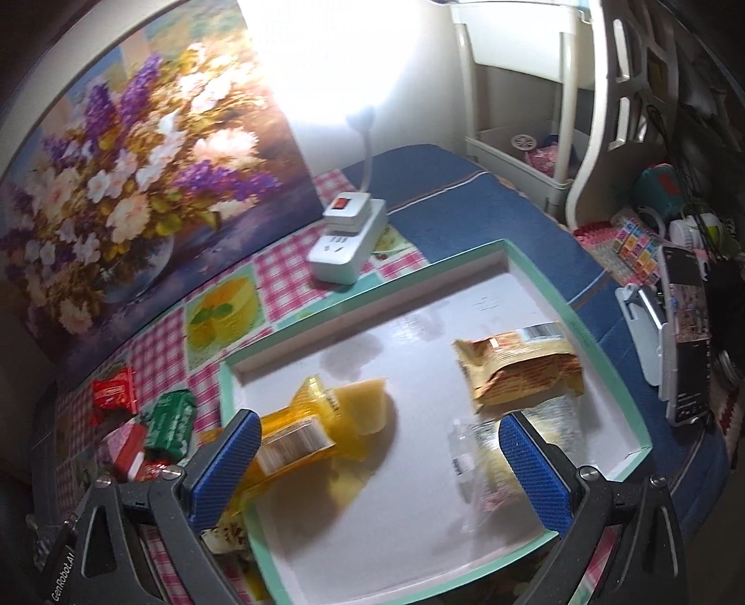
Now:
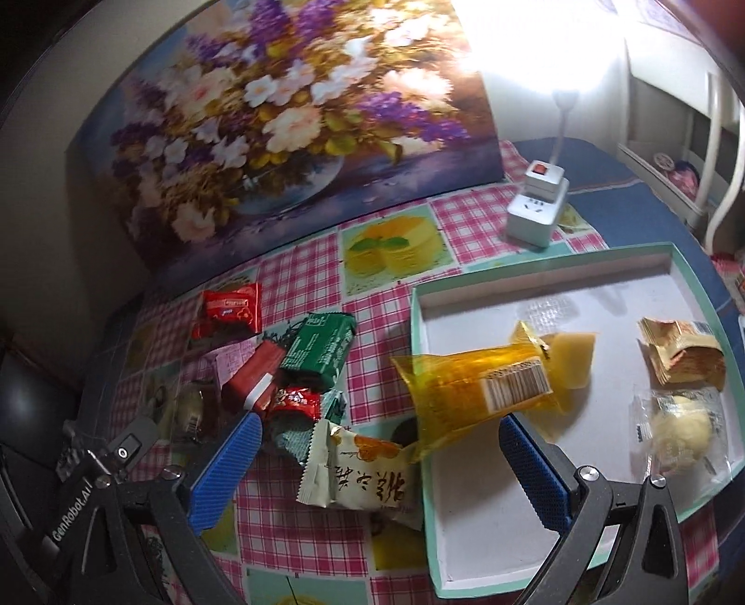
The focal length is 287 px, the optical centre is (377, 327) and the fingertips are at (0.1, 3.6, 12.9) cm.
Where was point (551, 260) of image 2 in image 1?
[344, 303]
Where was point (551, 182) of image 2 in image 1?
[349, 215]
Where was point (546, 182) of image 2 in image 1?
[344, 217]
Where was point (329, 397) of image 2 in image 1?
[181, 465]
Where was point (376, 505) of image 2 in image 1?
[229, 549]
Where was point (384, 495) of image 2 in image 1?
[231, 541]
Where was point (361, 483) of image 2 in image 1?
[214, 533]
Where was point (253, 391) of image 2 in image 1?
[131, 469]
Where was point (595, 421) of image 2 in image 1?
[408, 458]
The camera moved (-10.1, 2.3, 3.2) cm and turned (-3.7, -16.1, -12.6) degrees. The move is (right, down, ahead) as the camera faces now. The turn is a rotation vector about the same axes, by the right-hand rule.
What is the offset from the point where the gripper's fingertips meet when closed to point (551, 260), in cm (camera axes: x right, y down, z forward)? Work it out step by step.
Same point in image 1: (344, 303)
Lens distortion: too large to triangulate
Estimated depth ≈ 20.2 cm
Right of the camera ≈ 14.5 cm
Down from the camera ≈ -5.6 cm
Offset = (right, down, depth) - fingertips = (14.5, -5.6, 20.2) - (0.1, 3.6, 12.9) = (14.4, -9.2, 7.3) cm
Between the fingers? no
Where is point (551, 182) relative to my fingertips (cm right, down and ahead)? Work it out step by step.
Same point in image 1: (349, 215)
Lens distortion: too large to triangulate
Estimated depth ≈ 21.8 cm
Right of the camera ≈ 17.2 cm
Down from the camera ≈ -14.4 cm
Offset = (right, down, depth) - fingertips = (17.2, -14.4, 21.8) - (0.1, 3.6, 12.9) = (17.1, -18.0, 8.9) cm
Between the fingers? no
